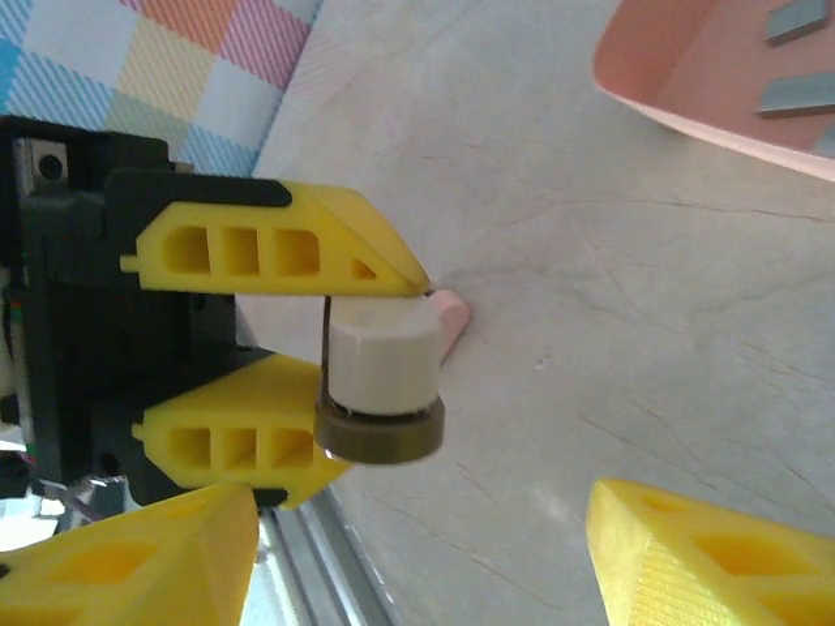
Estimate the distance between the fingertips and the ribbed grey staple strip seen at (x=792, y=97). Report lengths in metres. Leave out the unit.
0.196
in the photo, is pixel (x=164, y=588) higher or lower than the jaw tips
lower
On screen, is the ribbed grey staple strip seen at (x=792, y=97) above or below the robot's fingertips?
above
